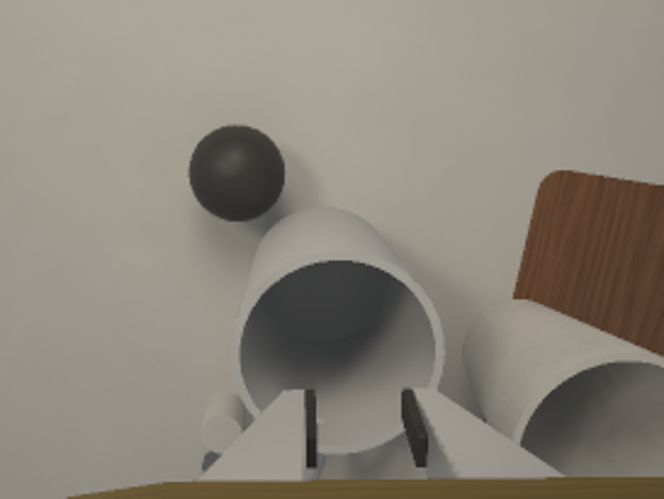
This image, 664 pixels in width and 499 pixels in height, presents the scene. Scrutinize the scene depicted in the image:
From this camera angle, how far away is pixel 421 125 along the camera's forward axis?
315 mm

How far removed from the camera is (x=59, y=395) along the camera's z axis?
32.9 cm

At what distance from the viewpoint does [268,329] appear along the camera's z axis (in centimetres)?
30.3

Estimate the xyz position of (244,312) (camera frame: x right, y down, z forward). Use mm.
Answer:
(-29, 21, 211)

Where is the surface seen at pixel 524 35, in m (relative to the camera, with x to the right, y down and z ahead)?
(0.088, -0.098, 0.310)

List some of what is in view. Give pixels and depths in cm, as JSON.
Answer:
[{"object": "mug", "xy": [334, 329], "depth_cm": 32.7}, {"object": "cup", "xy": [594, 402], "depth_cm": 30.2}, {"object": "ball", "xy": [237, 174], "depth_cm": 27.1}]

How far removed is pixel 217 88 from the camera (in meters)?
0.306

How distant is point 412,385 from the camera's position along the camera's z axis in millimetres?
234

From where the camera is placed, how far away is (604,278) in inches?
13.11

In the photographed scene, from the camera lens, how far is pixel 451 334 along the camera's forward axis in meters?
0.335

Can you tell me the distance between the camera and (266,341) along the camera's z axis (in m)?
0.284
